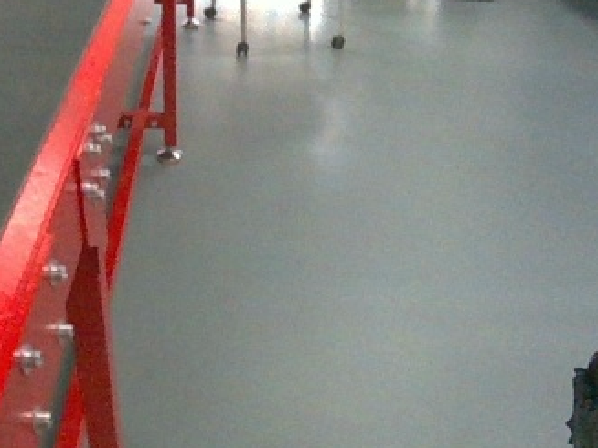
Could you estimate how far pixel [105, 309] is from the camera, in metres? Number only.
0.871
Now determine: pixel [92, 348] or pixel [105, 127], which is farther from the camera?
pixel [92, 348]
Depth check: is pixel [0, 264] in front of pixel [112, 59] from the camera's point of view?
yes
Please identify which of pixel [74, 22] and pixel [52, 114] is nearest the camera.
pixel [52, 114]
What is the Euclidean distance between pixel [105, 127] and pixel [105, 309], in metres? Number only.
0.237
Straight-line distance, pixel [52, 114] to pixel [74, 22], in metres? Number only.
0.287
